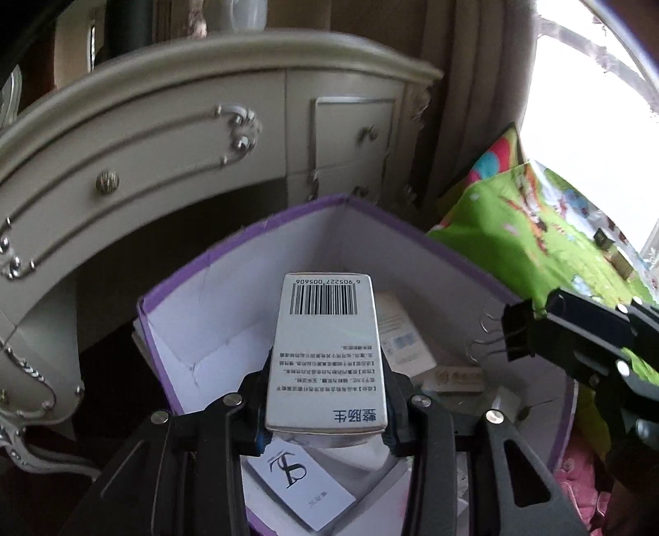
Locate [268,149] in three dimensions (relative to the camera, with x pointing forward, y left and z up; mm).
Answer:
(296, 74, 176)

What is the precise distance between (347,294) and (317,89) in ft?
0.99

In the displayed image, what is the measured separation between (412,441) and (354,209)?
258 mm

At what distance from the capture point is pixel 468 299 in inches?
8.76

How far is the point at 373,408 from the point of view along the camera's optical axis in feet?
0.24

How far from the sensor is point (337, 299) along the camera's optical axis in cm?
10.4

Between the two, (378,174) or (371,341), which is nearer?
(371,341)

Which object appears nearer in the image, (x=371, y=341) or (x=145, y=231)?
(x=371, y=341)

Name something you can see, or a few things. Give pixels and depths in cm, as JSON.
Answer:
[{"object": "purple-rimmed storage box", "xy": [288, 215], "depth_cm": 25.6}, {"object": "white medicine box", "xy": [328, 351], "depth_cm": 8.9}]

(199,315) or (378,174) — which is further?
(378,174)

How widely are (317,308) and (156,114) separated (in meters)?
0.27

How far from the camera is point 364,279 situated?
0.365ft

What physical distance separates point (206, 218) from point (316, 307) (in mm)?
341

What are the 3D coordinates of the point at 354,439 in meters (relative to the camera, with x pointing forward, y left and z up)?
(0.077, -0.010, -0.055)

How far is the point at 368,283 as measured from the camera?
11.0 centimetres

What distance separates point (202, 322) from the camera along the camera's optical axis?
0.23 meters

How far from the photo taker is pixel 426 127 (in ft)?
1.51

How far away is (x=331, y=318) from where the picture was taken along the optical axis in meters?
0.10
